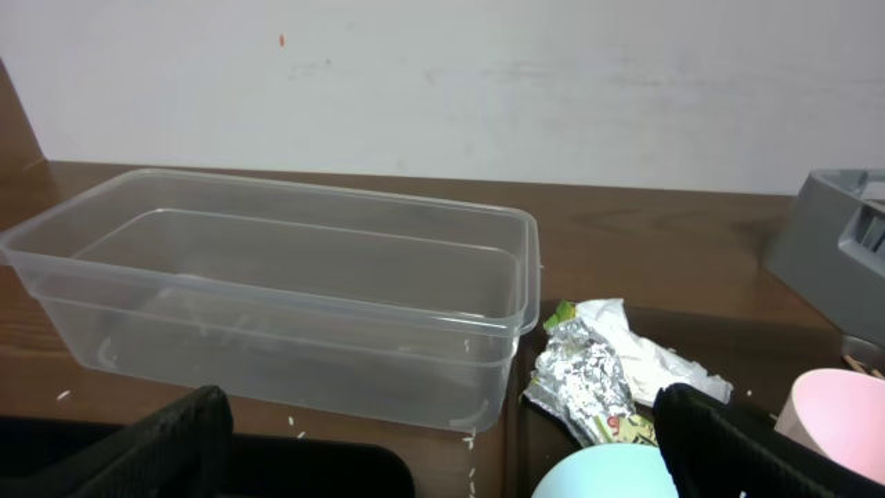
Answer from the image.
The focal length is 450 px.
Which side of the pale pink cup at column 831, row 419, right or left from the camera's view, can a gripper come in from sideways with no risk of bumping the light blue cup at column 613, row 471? Right
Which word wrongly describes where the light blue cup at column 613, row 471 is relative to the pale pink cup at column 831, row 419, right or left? Right
